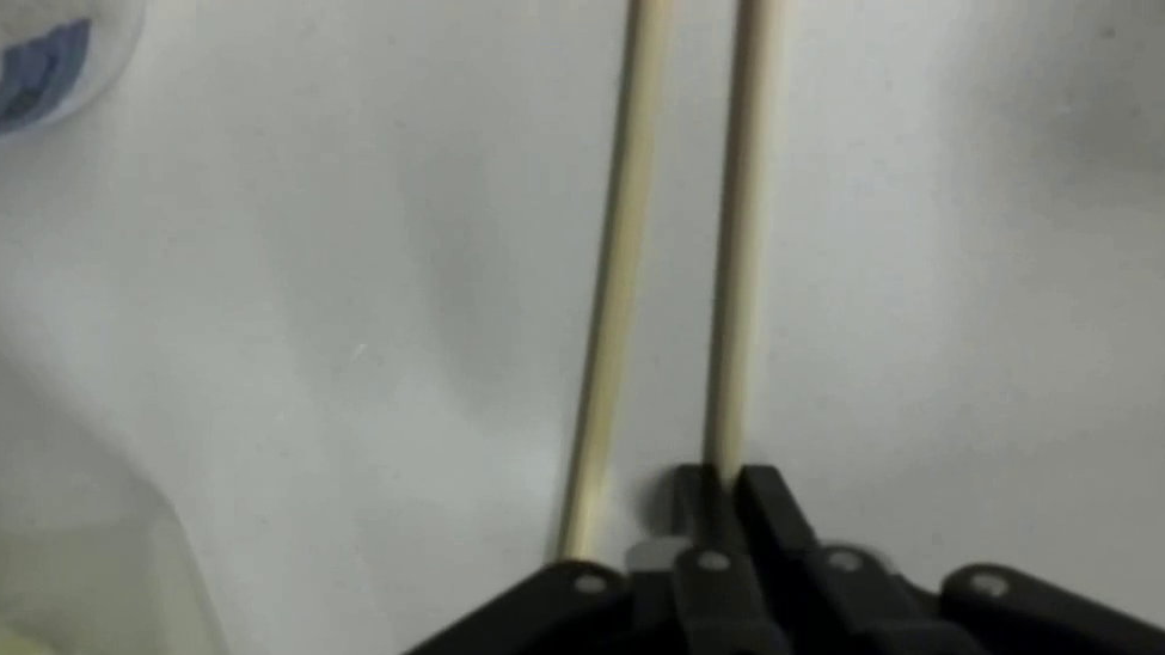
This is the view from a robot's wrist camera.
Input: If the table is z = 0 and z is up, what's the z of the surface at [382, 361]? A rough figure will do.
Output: It's 0 inches up.
